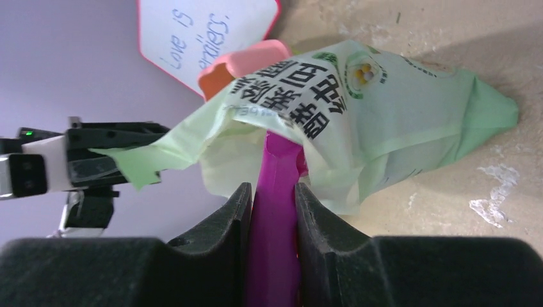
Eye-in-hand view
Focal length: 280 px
the spot at column 146, row 103 vs the spot at column 217, row 188, which is further away
[A] the spot at column 146, row 103
[B] the spot at column 217, row 188
A

Looking at this photo, is the spot at column 116, row 116 or the spot at column 310, row 48 farther from where the picture was taken?
[A] the spot at column 116, row 116
[B] the spot at column 310, row 48
A

Which sits in front relative to the camera, the spot at column 16, row 59 or the spot at column 523, row 238?
[A] the spot at column 16, row 59
[B] the spot at column 523, row 238
B

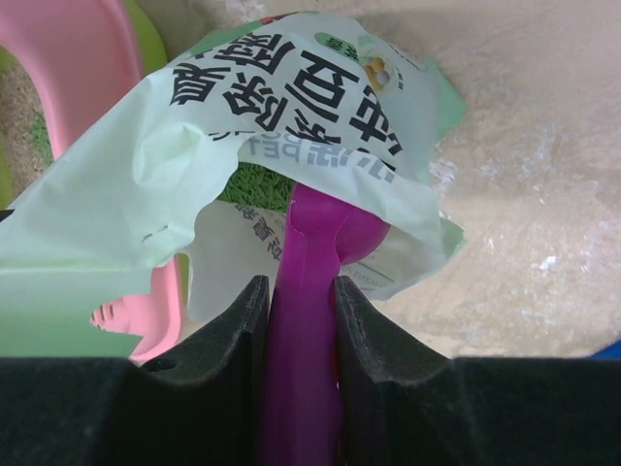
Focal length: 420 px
the spot at column 249, row 247 vs the spot at column 576, row 426, which is further away
[A] the spot at column 249, row 247
[B] the spot at column 576, row 426
A

Looking at this photo, is the spot at column 303, row 378 or the spot at column 216, row 255 farther from where the picture was taken?
[A] the spot at column 216, row 255
[B] the spot at column 303, row 378
A

Which sits in front relative to the camera, the spot at column 321, row 321 or the spot at column 104, row 129?
[A] the spot at column 104, row 129
[B] the spot at column 321, row 321
B

